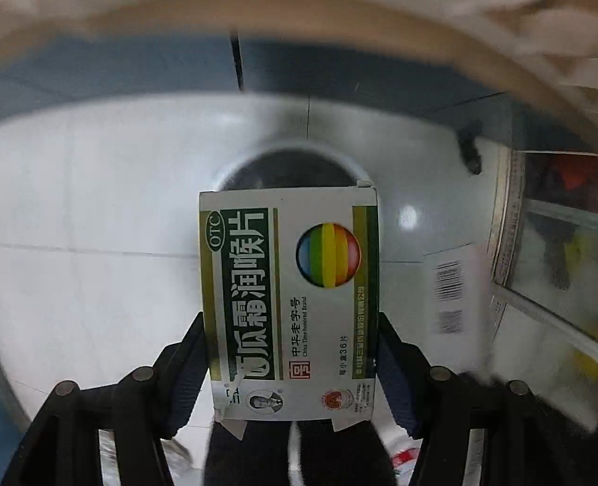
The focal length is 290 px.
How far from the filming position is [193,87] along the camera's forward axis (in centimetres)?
51.4

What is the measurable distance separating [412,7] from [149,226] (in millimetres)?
688

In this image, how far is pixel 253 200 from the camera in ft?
0.338

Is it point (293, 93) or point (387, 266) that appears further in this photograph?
point (387, 266)

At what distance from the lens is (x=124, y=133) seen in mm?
573

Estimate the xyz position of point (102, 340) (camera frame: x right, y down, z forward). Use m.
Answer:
(-0.594, 0.299, 0.695)

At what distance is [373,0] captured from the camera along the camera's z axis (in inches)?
4.56

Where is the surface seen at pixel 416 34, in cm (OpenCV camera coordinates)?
(7.9, -13.7, 14.2)

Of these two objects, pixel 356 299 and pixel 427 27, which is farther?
pixel 427 27

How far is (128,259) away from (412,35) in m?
0.746

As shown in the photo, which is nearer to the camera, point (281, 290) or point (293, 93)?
point (281, 290)

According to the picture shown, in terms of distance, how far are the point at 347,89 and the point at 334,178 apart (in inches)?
7.06

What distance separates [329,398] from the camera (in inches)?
3.82

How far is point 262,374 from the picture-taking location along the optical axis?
100 millimetres

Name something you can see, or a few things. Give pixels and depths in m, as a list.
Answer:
- round white-rimmed trash bin (288, 166): 0.469 m

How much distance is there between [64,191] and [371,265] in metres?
0.819

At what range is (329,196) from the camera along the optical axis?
102 mm

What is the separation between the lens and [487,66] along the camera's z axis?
154 mm
